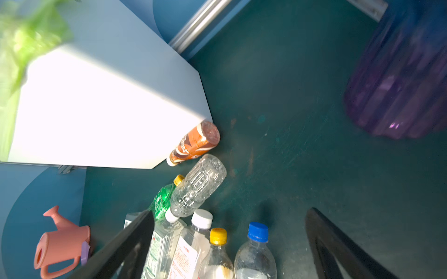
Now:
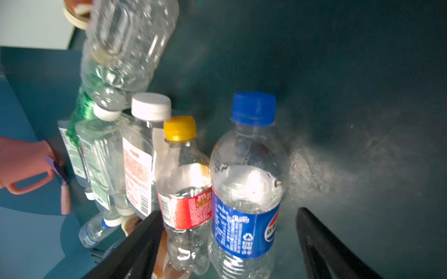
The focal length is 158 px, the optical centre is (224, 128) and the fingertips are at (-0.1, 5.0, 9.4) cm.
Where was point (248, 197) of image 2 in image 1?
out of view
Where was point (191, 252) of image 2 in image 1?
out of view
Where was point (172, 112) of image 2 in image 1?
[212, 223]
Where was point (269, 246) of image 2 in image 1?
out of view
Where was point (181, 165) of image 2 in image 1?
[210, 264]
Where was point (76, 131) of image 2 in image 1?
[155, 227]
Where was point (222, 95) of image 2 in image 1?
[242, 219]
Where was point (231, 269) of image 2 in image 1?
out of view
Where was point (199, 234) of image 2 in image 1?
out of view
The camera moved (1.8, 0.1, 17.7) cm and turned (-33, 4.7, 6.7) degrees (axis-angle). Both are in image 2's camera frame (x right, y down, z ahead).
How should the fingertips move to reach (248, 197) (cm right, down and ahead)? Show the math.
In image 1: out of view, so can't triangulate
Depth by eye ~ 10.5 cm
Right of the camera ~ 1.6 cm
Down from the camera ~ 4.3 cm
Offset = (right, down, depth) - fingertips = (1.6, 4.3, 10.5) - (-0.1, 5.0, 9.4) = (1.7, -0.7, 1.1) cm
Between the fingers? maybe
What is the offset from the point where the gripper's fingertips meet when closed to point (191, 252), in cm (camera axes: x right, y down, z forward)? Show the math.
In image 1: out of view, so can't triangulate
Depth by eye ~ 16.0 cm
Right of the camera ~ -3.3 cm
Down from the camera ~ 11.8 cm
Offset = (right, down, depth) - fingertips = (-3.3, 11.8, 16.0) - (-0.1, 5.0, 9.4) = (-3.2, 6.8, 6.6) cm
Between the fingers? no
